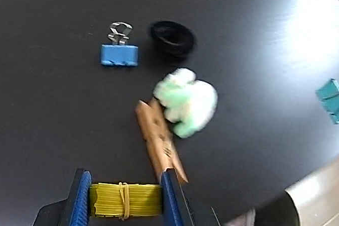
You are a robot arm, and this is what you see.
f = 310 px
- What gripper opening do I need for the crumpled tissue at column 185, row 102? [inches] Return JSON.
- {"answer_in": 1.5}
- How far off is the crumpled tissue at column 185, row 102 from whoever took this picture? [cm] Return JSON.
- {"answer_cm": 19.5}
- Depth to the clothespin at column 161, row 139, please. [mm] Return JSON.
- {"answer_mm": 201}
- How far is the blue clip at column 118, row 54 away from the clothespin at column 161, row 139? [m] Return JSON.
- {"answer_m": 0.075}
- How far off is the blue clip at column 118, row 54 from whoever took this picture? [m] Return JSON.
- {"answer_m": 0.233}
